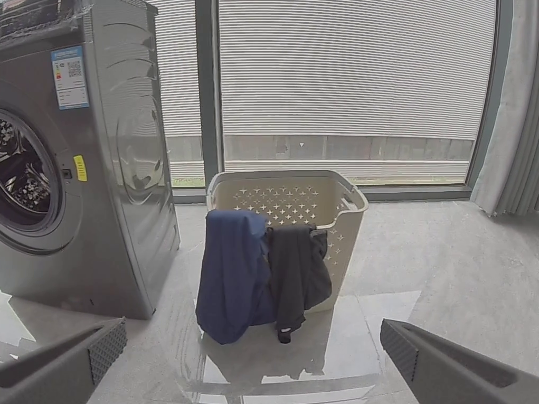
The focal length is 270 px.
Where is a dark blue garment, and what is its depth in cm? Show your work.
Pixel: (233, 301)
Edges: (201, 278), (269, 272)
Span in pixels = sqrt((269 - 201)^2 + (278 - 272)^2) = 68 px
True span ≈ 15.6 cm
Depth = focal length * true span / span in pixels = 270 * 15.6 / 68 = 61.9 cm
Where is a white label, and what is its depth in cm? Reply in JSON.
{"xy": [67, 62], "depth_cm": 40.8}
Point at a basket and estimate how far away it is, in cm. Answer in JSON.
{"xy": [324, 200], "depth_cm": 82.4}
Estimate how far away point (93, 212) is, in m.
0.539
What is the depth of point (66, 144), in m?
0.475
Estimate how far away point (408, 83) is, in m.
1.163
